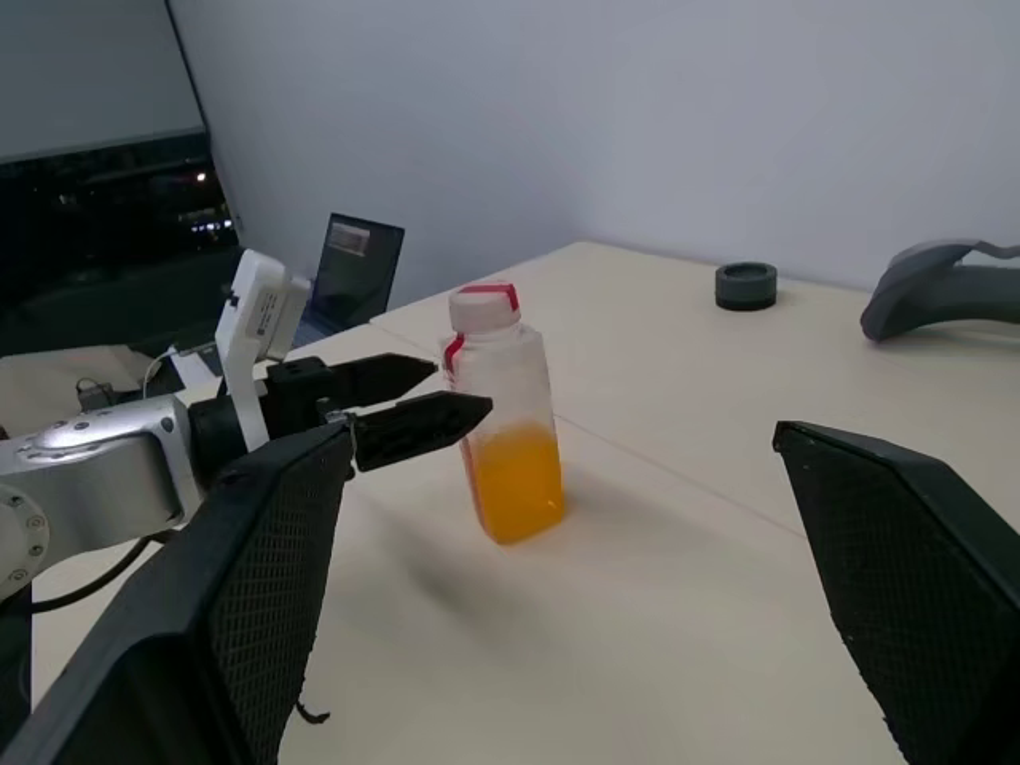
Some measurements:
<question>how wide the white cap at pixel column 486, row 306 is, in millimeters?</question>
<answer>25 millimetres</answer>
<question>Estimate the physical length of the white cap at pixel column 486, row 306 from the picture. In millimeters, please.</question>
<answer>37 millimetres</answer>
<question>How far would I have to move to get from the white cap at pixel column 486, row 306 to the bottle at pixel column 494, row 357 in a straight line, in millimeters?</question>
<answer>27 millimetres</answer>
